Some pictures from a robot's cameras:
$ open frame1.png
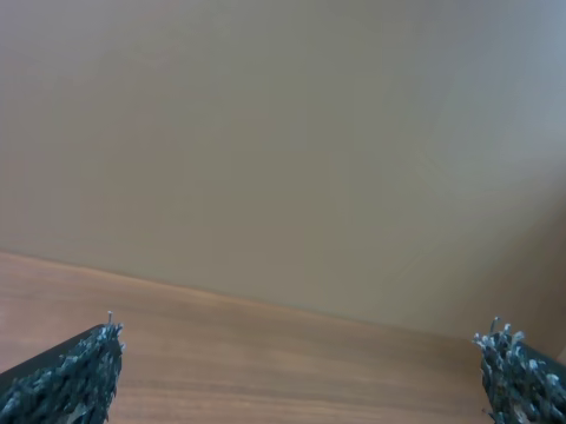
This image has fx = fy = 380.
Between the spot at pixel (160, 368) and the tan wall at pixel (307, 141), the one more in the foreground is the spot at pixel (160, 368).
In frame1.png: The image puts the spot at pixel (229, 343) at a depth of 55.5 cm.
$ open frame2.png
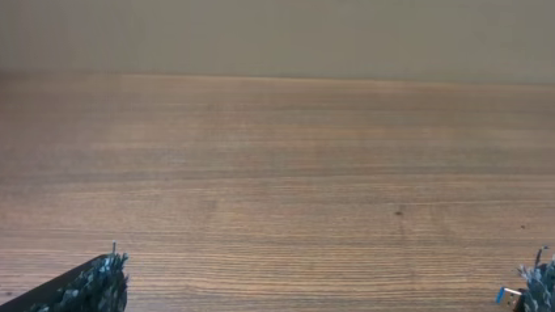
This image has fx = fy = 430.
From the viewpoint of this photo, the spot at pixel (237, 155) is 43.6 cm away.
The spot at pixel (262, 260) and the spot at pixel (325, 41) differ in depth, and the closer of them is the spot at pixel (262, 260).
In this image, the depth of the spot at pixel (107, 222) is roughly 36.3 cm.
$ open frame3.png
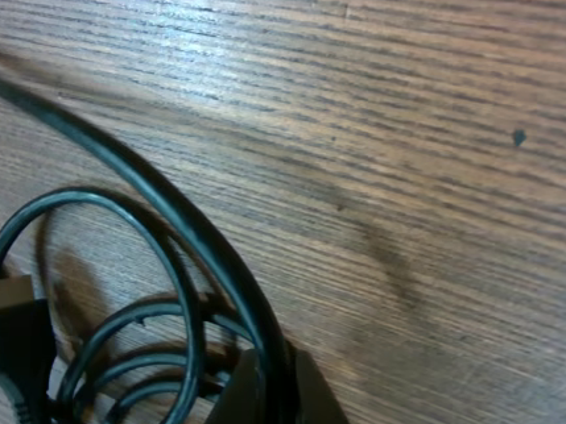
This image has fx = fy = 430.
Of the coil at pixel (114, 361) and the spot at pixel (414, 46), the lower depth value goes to the spot at pixel (414, 46).
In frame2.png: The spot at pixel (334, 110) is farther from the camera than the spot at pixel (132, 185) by 10.3 cm.
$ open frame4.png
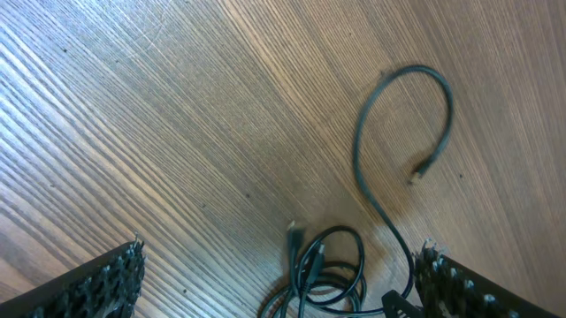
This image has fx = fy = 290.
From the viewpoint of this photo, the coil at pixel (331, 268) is 31.8 cm away.
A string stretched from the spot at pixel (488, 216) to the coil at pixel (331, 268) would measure 22.5 cm.
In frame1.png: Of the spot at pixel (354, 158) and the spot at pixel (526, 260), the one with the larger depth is the spot at pixel (526, 260).
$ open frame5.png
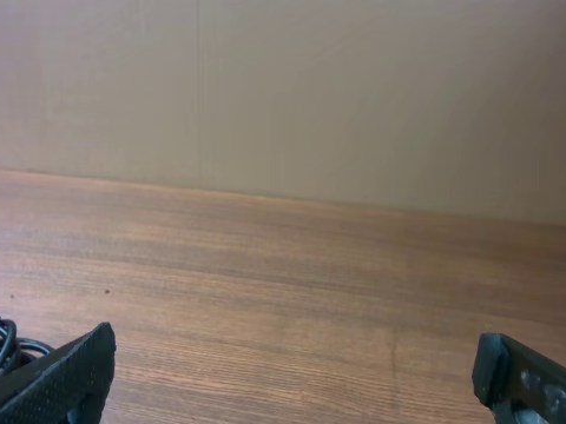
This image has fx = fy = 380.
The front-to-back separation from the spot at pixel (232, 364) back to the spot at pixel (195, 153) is 31.4 cm.
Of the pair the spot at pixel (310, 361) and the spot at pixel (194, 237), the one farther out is the spot at pixel (194, 237).
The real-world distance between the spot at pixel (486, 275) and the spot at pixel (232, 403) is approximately 34.3 cm.
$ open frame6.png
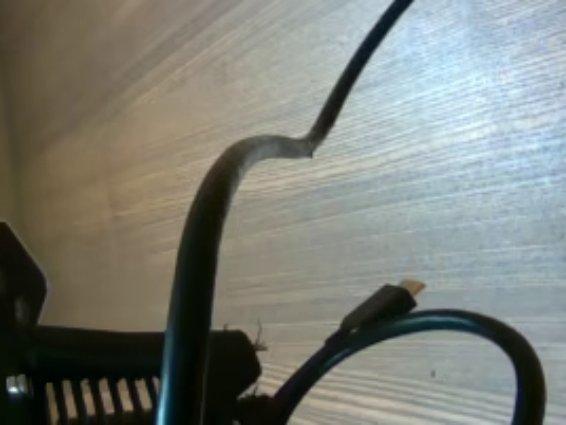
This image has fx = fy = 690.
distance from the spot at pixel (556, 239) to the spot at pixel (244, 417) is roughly 19.7 cm
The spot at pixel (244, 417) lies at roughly 20.4 cm from the camera.
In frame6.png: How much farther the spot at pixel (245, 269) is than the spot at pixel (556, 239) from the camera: 17.5 cm.
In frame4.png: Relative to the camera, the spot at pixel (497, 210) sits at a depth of 37.2 cm.
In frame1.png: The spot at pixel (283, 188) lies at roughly 64.6 cm from the camera.
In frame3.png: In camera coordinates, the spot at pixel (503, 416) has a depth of 11.0 cm.
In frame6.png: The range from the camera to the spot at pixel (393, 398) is 41.7 cm.
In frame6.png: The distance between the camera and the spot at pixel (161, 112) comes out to 58.0 cm.
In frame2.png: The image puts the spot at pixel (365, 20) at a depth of 56.9 cm.
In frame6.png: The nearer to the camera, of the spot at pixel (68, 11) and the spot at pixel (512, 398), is the spot at pixel (512, 398).
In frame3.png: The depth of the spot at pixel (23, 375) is 13.7 cm.
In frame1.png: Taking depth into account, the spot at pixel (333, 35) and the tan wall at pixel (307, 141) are 16.8 cm apart.
